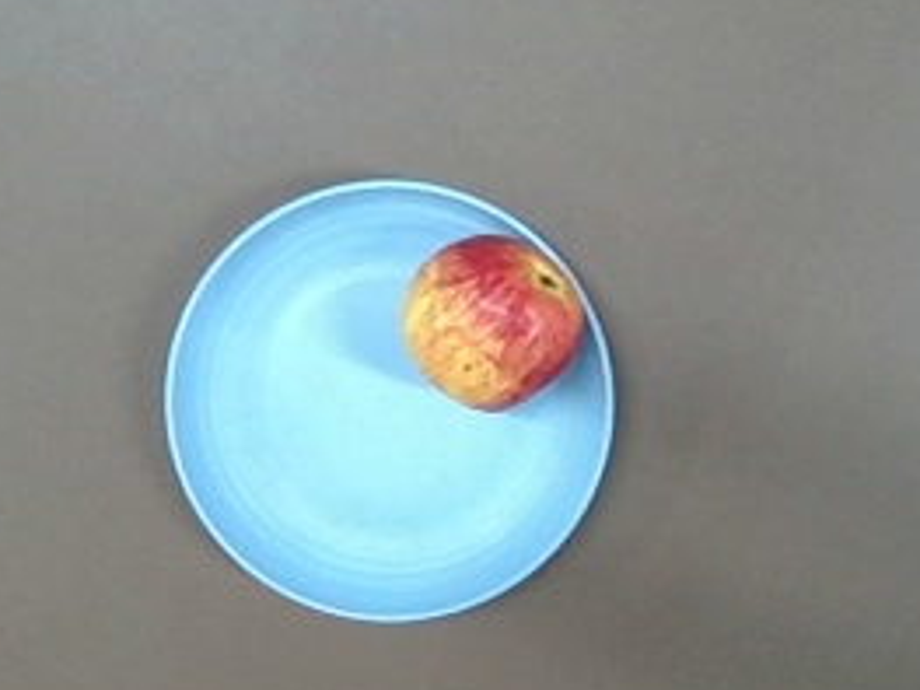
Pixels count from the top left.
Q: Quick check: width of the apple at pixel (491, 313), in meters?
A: About 0.070 meters
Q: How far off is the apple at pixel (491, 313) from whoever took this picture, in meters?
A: About 0.545 meters
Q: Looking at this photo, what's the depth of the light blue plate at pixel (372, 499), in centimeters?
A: About 63.1 centimeters
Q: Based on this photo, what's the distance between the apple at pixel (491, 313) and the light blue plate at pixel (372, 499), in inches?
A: About 5.1 inches
